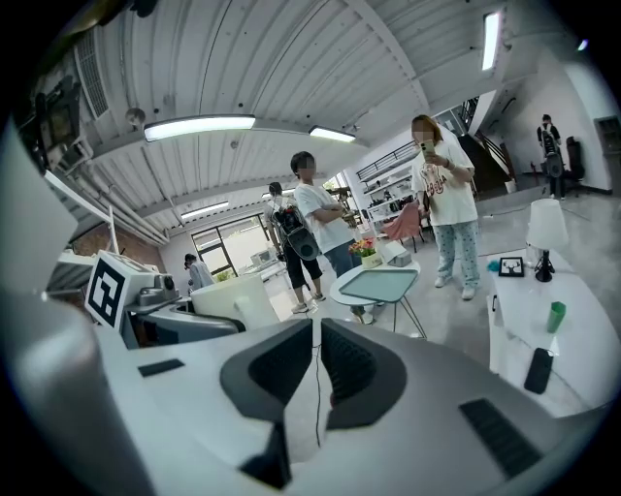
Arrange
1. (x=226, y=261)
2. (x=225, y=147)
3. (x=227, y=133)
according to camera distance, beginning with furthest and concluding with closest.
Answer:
(x=226, y=261), (x=225, y=147), (x=227, y=133)

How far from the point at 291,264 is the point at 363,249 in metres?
1.228

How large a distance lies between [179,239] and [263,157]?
3763 millimetres

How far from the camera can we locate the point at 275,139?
2320 mm

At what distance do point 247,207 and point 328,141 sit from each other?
3.324 meters

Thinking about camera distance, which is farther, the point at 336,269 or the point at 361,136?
the point at 361,136

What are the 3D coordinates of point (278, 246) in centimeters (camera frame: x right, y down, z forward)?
(-46.1, -0.5, 190.4)

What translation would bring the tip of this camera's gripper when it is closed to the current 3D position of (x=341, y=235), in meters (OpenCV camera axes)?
(0.221, -0.140, 1.028)

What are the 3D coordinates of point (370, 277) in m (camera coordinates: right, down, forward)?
(0.301, 0.164, 0.745)

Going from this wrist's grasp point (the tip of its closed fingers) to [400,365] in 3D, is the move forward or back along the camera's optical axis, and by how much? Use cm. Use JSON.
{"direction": "back", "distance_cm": 6.1}

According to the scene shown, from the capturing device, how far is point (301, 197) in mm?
1074

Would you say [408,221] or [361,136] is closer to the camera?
[408,221]

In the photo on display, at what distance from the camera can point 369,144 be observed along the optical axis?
3.607 meters

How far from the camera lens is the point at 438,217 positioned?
956mm

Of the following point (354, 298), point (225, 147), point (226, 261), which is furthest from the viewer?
point (226, 261)

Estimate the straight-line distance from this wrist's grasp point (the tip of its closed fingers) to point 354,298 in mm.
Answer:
566

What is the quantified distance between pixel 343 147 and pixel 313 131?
5.734 feet

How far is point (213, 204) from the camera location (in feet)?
10.017

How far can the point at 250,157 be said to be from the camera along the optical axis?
255.4 centimetres

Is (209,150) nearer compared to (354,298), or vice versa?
(354,298)

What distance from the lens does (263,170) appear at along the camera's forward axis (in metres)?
3.243

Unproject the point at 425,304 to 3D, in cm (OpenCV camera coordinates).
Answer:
(103.9, 53.9, 111.9)

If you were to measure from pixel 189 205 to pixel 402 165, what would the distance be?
555.0cm

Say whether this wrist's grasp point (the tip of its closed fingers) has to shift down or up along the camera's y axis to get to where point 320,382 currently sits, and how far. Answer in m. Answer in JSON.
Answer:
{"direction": "down", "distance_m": 0.944}

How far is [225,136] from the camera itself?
1.721 meters

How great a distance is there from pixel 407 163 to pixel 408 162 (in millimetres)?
36

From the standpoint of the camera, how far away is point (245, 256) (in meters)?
4.798
